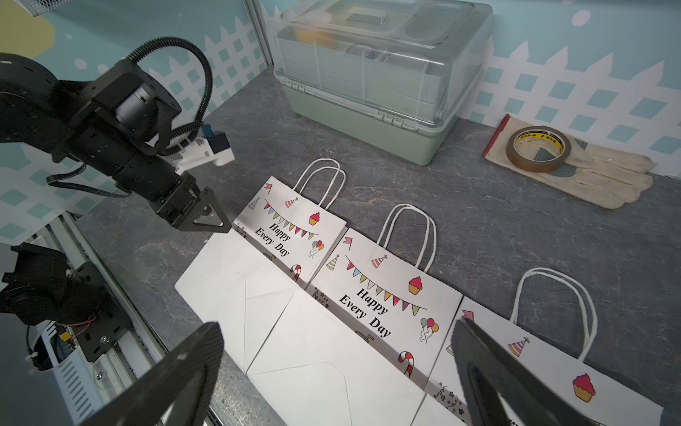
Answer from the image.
| the spot at column 298, row 59 z distance from camera (cm) | 51.2 |
| which farther the spot at column 348, row 298 vs the spot at column 440, row 158 | spot at column 440, row 158 |
| depth to the spot at column 52, row 366 (cm) | 39.9 |
| the spot at column 595, row 29 range from camera (cm) | 38.5 |
| measured depth of the spot at column 582, row 213 (cm) | 41.8 |
| the spot at column 533, row 252 observed depth (cm) | 39.3 |
